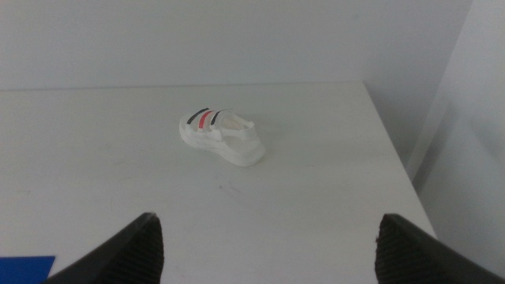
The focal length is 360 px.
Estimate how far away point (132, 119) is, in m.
0.54
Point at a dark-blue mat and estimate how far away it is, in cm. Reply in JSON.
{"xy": [23, 265], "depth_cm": 36.0}
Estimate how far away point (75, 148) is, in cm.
49.0
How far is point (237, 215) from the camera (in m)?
0.41
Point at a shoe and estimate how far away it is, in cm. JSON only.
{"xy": [222, 136], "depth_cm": 45.1}
